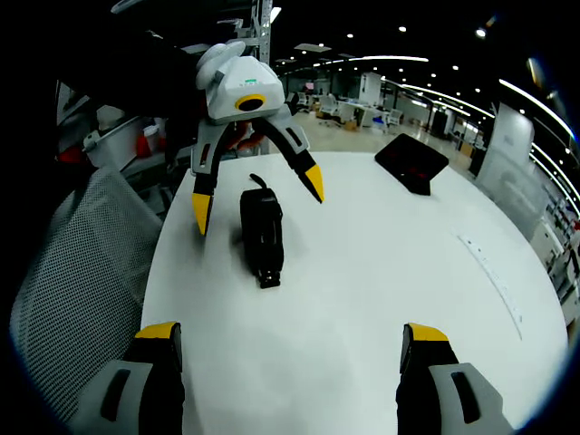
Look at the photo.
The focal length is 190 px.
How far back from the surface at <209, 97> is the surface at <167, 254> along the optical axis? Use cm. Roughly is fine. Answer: 11 cm
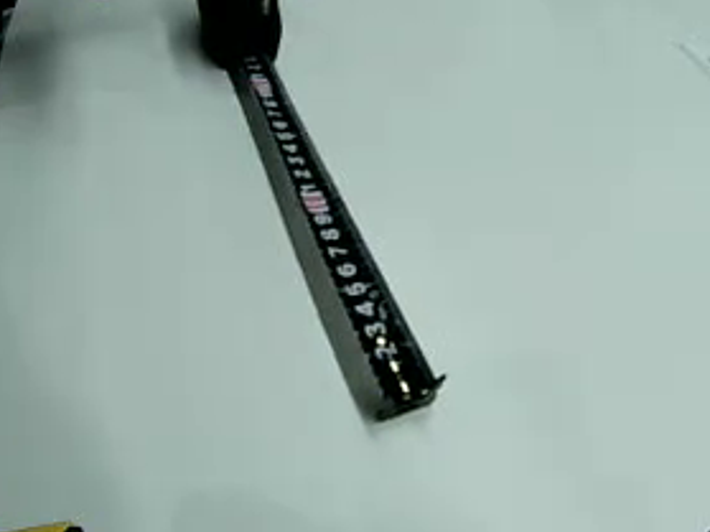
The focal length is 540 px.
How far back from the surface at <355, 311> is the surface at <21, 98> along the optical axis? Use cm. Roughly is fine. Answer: 8 cm
